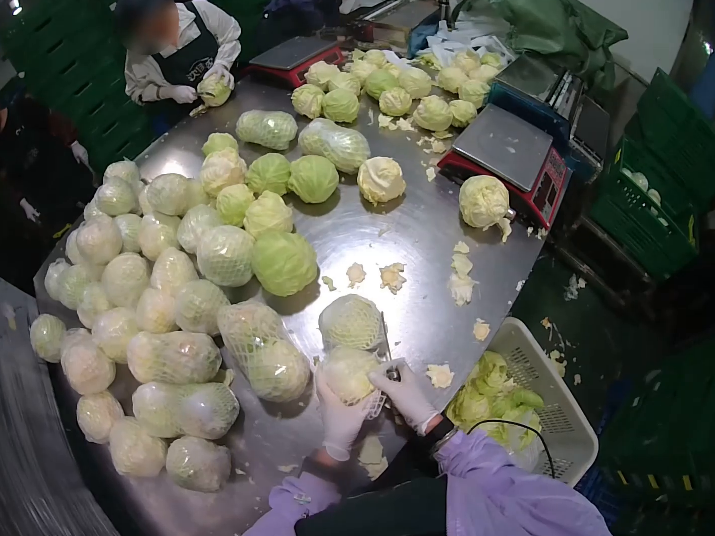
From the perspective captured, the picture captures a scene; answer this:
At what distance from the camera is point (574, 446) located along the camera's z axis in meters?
0.70

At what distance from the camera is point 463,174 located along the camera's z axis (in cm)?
76.3

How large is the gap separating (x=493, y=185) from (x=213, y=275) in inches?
24.53

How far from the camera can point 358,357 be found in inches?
19.71

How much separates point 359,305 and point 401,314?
0.14 metres

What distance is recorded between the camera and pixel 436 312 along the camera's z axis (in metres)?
0.62

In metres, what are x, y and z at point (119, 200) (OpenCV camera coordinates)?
(-0.630, -0.187, 0.636)

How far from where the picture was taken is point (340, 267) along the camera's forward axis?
0.67 m

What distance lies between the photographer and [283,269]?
1.819 feet

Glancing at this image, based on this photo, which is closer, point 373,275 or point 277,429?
point 277,429

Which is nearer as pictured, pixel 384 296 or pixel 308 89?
pixel 384 296

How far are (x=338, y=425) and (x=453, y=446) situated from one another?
0.18 meters

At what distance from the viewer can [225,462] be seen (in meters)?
0.44

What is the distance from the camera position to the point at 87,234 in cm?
51.7

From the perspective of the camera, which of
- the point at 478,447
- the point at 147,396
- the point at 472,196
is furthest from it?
the point at 472,196

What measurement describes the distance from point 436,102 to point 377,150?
0.758 ft

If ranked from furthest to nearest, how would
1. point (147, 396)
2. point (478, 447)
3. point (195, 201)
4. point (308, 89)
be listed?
point (308, 89), point (195, 201), point (147, 396), point (478, 447)

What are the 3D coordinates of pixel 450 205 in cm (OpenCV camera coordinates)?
(23.1, -15.5, 73.7)

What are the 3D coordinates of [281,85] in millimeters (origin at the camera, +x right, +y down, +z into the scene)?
(-269, -684, 985)

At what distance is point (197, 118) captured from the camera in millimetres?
996

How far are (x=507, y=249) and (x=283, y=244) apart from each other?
505 mm

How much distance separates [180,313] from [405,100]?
2.762 ft

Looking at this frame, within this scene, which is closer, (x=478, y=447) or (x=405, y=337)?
(x=478, y=447)
